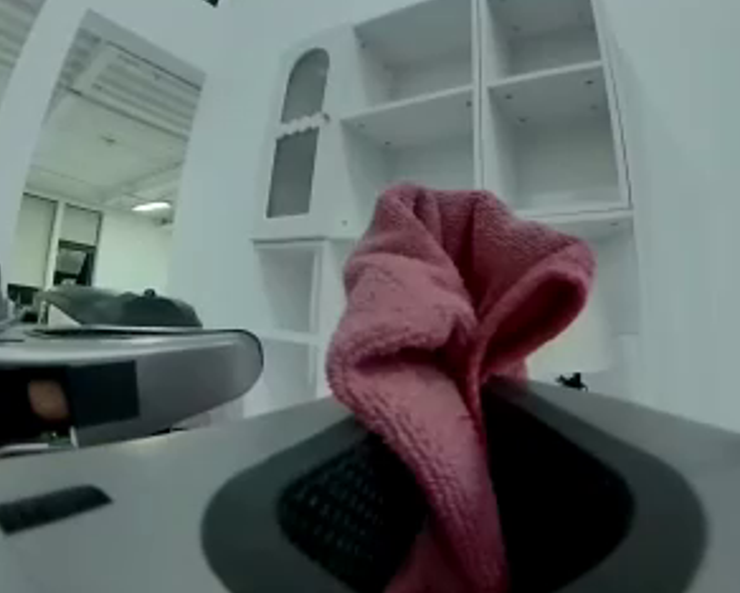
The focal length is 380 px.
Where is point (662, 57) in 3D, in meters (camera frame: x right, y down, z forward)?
(0.739, -0.593, 0.661)

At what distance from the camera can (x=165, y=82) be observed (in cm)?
235.4

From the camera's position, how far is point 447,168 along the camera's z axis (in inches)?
40.72

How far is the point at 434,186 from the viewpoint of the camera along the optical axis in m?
1.060

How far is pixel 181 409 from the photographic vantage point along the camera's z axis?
0.133m

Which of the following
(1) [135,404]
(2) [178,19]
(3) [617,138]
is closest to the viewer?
(1) [135,404]

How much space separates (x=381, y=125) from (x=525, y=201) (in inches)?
17.57

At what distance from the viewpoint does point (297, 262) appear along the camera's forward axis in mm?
1180

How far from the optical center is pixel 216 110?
75.13 inches

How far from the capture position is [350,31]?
97.6 cm

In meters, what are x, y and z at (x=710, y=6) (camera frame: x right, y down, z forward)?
(0.885, -0.739, 0.556)

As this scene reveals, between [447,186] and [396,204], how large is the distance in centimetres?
98.4

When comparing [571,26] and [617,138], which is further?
[571,26]

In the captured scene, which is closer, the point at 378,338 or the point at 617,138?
the point at 378,338

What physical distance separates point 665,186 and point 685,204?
0.213ft

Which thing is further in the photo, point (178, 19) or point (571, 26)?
point (178, 19)

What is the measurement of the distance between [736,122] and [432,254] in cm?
101.9

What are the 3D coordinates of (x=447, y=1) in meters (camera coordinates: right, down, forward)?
(0.173, -0.774, 0.802)

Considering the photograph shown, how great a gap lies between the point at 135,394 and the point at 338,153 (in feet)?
3.126

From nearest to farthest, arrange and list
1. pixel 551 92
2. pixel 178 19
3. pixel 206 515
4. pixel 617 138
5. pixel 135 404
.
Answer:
pixel 206 515, pixel 135 404, pixel 617 138, pixel 551 92, pixel 178 19

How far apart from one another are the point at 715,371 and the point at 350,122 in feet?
3.605

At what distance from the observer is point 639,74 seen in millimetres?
703

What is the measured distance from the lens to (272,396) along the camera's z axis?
3.806ft
